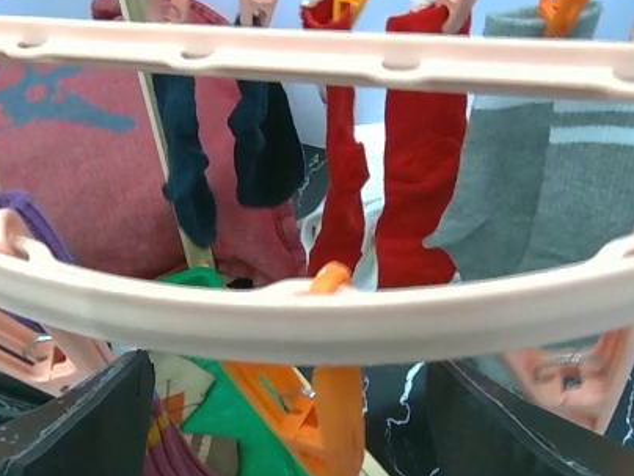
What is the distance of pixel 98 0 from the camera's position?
28.80 inches

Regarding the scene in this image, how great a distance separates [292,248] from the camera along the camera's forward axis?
0.61 meters

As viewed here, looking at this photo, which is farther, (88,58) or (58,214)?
(58,214)

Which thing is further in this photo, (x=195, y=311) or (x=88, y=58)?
(x=88, y=58)

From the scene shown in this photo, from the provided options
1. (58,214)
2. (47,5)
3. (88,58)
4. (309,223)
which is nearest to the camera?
(88,58)

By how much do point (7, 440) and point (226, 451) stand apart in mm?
443

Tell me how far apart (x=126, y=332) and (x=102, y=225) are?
0.46 m

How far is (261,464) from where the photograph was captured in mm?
499

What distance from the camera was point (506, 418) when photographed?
96mm

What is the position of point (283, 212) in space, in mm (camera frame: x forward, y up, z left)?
(618, 24, 34)

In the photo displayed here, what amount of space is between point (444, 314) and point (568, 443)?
0.03 meters

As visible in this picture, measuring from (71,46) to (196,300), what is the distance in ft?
0.35

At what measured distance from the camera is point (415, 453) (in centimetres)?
51.5

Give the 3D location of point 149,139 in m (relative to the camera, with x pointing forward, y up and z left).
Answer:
(0.573, 0.091, 0.156)

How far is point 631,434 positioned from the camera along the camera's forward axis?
1.715 ft

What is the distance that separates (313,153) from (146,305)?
0.69 m

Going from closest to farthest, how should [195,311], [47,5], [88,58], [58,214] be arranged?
1. [195,311]
2. [88,58]
3. [58,214]
4. [47,5]

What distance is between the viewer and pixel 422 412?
1.774 feet

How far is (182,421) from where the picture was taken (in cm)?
52.3

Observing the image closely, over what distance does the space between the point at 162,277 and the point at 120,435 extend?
48.2cm

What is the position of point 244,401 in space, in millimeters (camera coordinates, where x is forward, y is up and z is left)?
(543, -147, 66)

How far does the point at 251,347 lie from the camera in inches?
4.49
